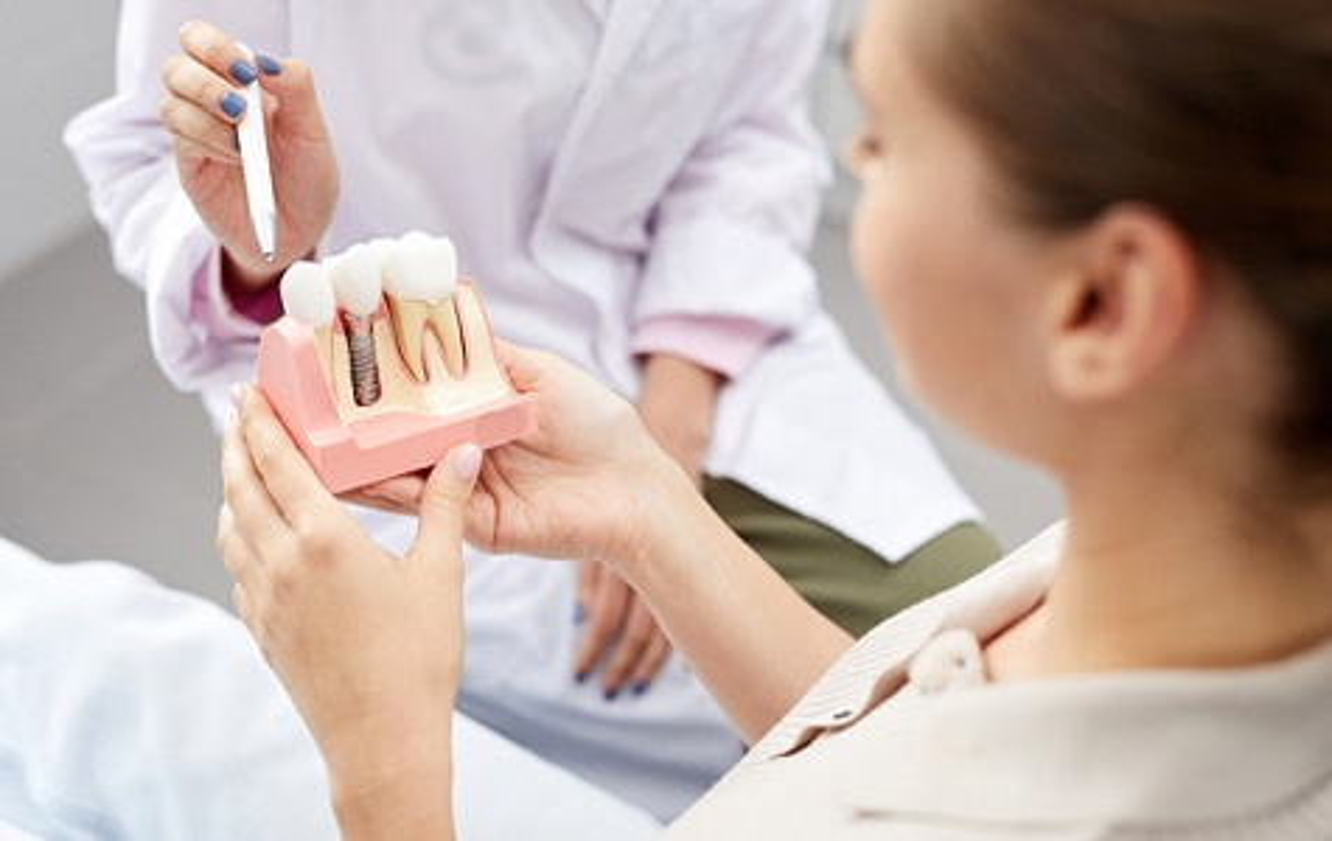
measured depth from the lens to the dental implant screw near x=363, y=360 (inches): 37.4
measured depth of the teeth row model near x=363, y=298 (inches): 36.8
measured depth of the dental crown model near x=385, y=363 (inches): 38.0
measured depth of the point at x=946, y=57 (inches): 27.7
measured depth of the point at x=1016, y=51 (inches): 27.1
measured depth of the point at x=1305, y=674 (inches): 29.3
